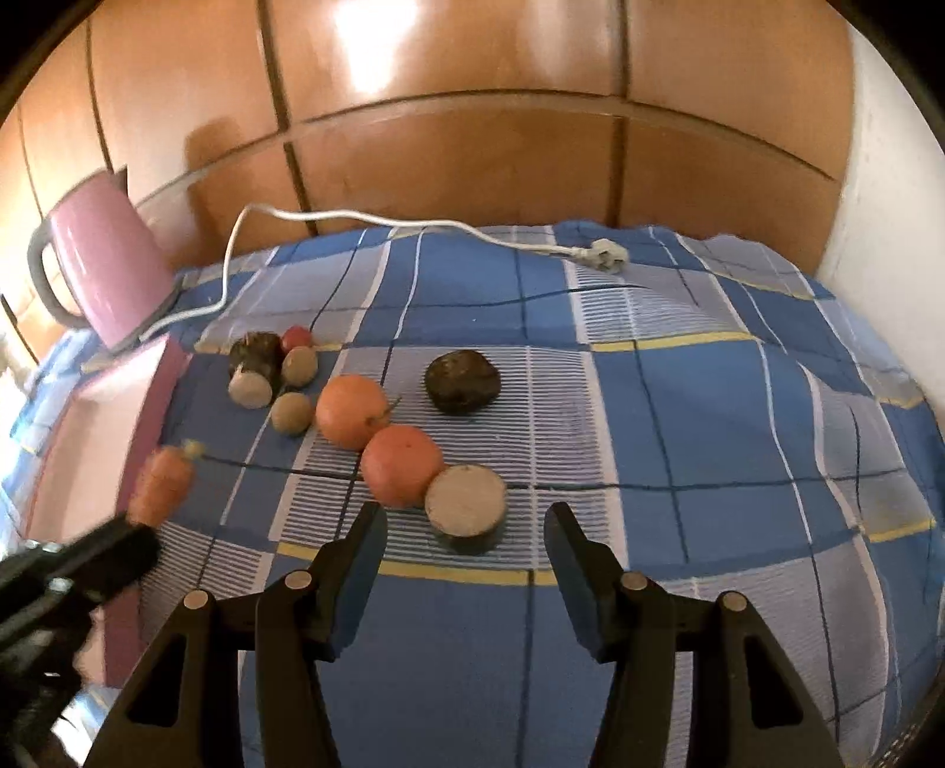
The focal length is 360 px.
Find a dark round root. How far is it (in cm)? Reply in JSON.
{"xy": [463, 381], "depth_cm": 19.8}
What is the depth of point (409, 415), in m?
0.212
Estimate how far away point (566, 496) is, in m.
0.170
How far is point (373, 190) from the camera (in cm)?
36.7
